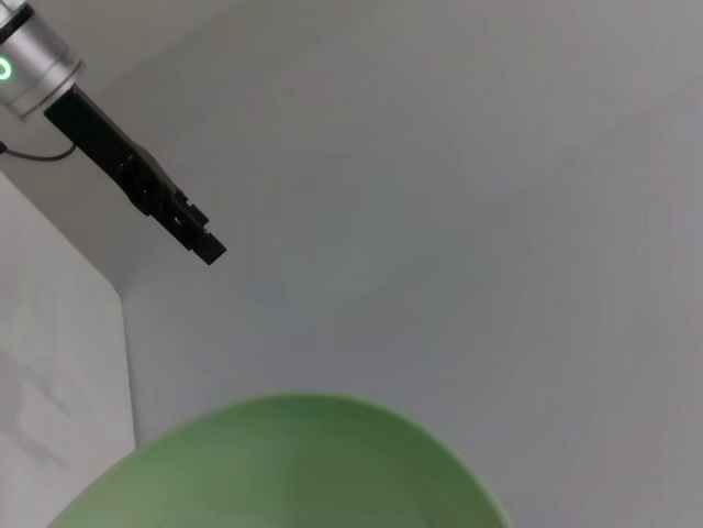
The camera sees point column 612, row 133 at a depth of seven hundred twenty-two millimetres.
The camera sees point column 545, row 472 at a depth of five hundred twenty-one millimetres.
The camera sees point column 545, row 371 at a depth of five hundred seventy-eight millimetres.
